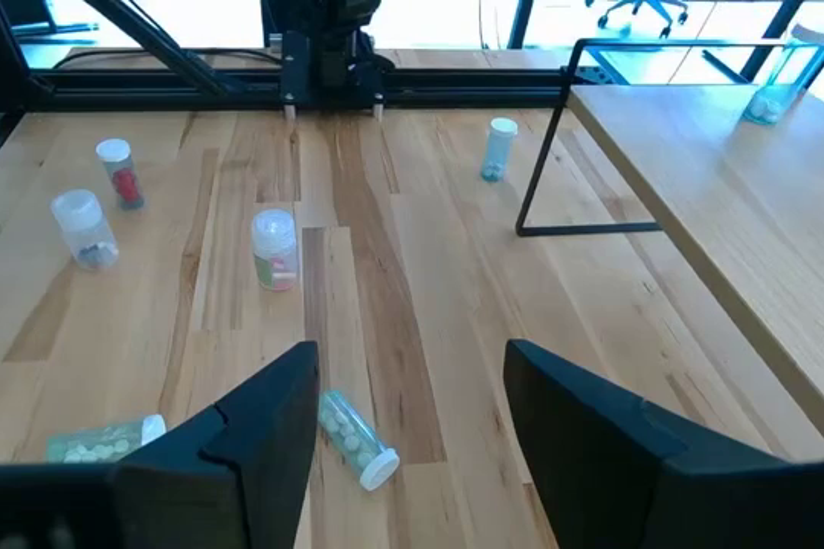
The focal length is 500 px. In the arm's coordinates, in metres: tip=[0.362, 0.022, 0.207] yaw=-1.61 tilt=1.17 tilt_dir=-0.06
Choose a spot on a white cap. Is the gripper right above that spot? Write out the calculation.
White cap: at (382, 467)
Going straight down, the gripper lands: below the picture
Offset right in the picture: about 0.002 m
Offset up in the picture: about 0.065 m
Picture right, in the arm's axes = (cos(yaw), sin(yaw)) = (cos(-1.61), sin(-1.61)) = (-0.039, -0.999)
Picture up, in the arm's axes = (-sin(yaw), cos(yaw)) = (0.999, -0.039)
Move = offset right * picture right + offset up * picture up = 0.002 * (-0.039, -0.999) + 0.065 * (0.999, -0.039) = (0.065, -0.005) m
Goal = tip + move = (0.362, 0.022) + (0.065, -0.005) = (0.427, 0.017) m
Distance to move = sqrt(0.065^2 + (-0.005)^2) = 0.065 m
Lined up (within 0.02 m)? 0.065 >= 0.02, so no
